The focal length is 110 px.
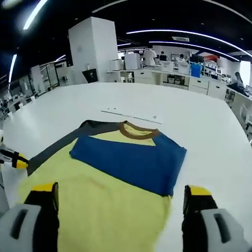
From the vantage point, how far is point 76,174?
238mm

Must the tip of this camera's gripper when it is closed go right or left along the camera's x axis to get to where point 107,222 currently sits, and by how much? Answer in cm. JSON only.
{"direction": "left", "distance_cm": 3.4}

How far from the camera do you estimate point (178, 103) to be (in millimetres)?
561

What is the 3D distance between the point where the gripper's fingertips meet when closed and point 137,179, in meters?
0.11

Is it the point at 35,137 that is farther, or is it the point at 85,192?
the point at 35,137

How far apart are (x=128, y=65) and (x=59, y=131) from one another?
6.578 ft

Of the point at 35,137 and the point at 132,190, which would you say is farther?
the point at 35,137

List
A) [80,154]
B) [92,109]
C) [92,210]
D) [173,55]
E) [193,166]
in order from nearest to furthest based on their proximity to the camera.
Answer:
[92,210] → [193,166] → [80,154] → [92,109] → [173,55]

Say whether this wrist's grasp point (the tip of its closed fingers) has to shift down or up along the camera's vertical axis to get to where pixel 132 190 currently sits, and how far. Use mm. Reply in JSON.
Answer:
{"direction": "down", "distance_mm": 67}

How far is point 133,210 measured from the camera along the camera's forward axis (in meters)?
0.16

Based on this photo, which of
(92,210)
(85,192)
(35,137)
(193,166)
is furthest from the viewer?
(35,137)

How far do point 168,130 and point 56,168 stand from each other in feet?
1.23

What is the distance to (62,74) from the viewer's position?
4741mm

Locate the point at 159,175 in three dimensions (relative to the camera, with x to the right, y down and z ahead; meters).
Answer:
(0.075, 0.109, 0.223)

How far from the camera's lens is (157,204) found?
0.17 metres

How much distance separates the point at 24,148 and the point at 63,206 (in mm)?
355

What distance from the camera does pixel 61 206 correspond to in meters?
0.16

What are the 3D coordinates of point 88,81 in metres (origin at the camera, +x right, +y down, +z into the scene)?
(-0.855, -1.036, 2.291)

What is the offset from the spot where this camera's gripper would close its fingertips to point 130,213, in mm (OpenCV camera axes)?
(9, 97, 34)

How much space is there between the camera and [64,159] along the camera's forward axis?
10.92 inches

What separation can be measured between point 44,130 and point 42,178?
303 millimetres

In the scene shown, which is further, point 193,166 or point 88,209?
point 193,166

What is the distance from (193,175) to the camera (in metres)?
0.21

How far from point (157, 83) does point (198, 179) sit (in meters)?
2.43

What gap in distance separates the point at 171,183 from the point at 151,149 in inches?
4.44

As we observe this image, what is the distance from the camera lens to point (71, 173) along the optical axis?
23.8 centimetres

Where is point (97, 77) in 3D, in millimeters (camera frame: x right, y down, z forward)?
(-592, -1067, 2186)
